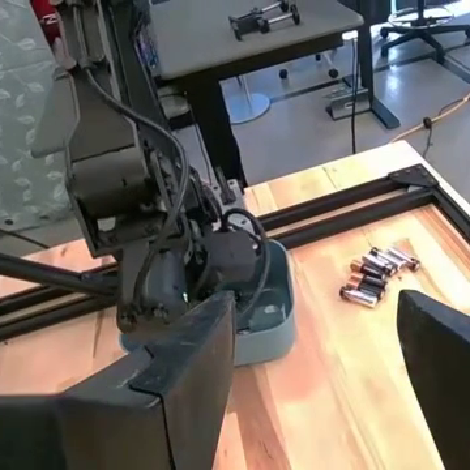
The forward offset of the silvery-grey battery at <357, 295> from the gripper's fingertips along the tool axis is 38.6 centimeters.
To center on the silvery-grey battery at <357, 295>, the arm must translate right.
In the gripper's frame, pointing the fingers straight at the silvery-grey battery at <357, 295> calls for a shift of 8.5 centimeters to the right and 20.9 centimeters down.
